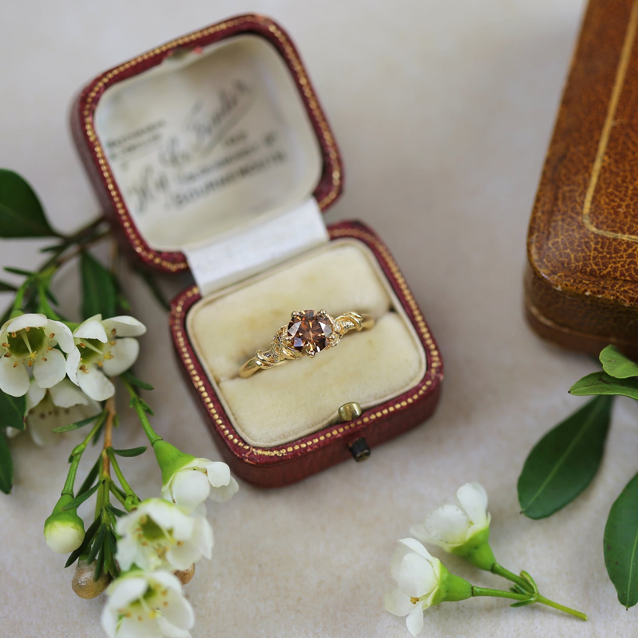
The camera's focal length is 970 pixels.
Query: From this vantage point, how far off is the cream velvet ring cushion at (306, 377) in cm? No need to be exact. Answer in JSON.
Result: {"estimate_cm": 16}
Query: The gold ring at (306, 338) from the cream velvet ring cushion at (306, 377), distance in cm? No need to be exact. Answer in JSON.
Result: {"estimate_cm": 1}
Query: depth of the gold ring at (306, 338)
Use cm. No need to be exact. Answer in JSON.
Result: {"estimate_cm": 15}
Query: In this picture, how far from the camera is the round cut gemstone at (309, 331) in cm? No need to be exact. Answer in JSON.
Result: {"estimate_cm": 15}
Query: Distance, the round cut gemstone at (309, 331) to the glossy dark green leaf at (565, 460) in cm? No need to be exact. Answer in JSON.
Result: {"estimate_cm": 5}
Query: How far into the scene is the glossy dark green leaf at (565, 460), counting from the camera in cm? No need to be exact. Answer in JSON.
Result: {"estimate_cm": 16}
